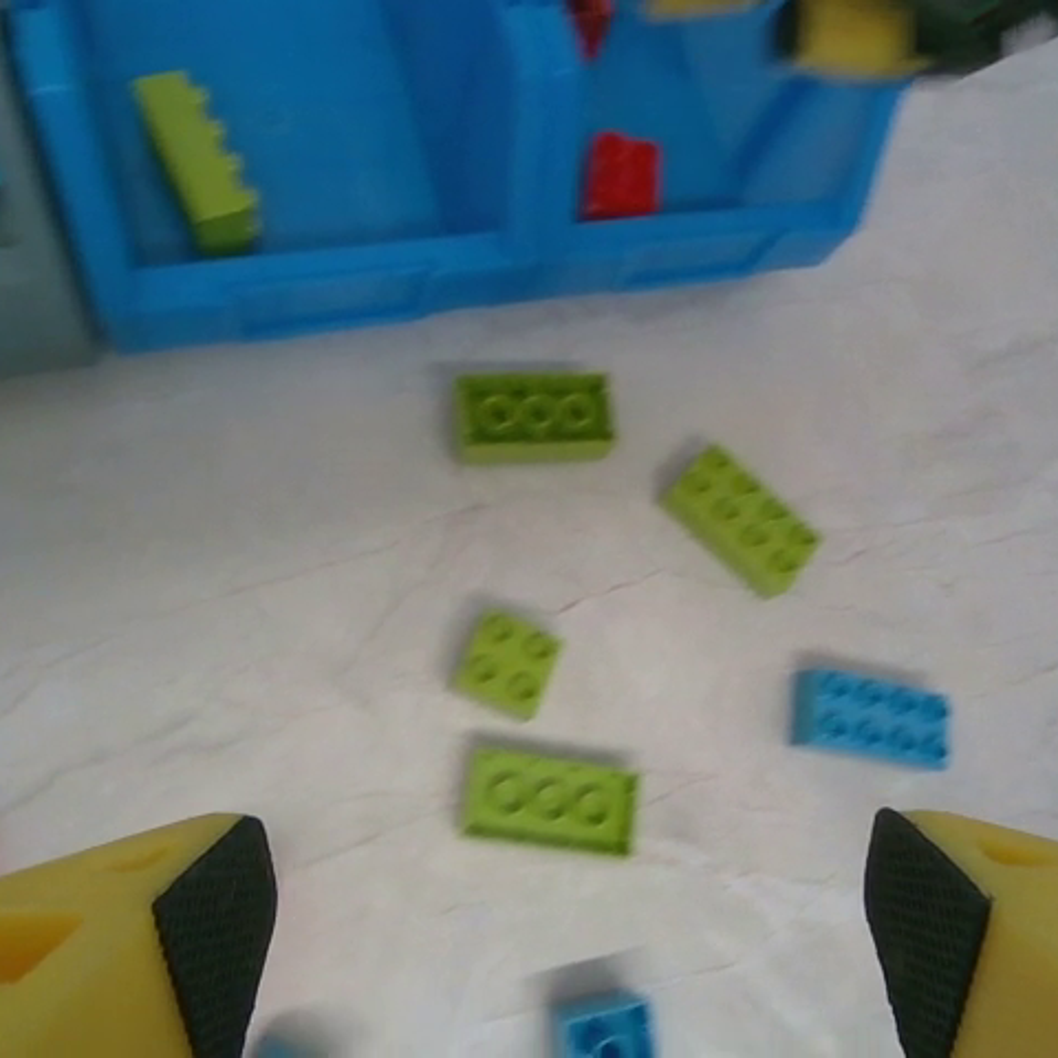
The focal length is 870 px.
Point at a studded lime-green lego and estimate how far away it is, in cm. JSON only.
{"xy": [527, 799], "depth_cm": 31.3}
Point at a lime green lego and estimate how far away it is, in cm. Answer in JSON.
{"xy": [206, 175], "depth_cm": 31.9}
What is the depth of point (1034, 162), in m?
0.508
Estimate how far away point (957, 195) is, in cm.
48.1
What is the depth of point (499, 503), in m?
0.352
